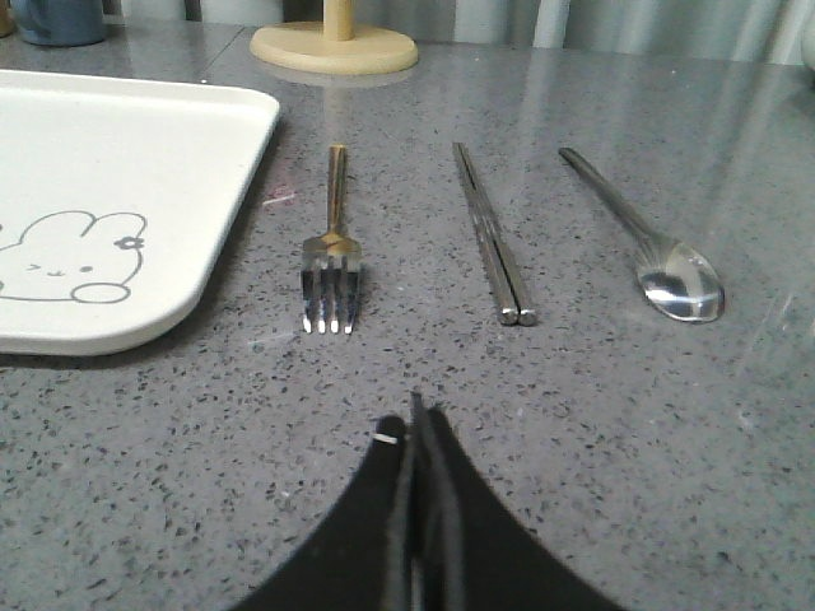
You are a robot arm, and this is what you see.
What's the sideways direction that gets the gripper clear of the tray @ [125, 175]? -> right
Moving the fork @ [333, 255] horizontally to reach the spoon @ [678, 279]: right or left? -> right
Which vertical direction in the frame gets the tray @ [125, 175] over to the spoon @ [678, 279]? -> down
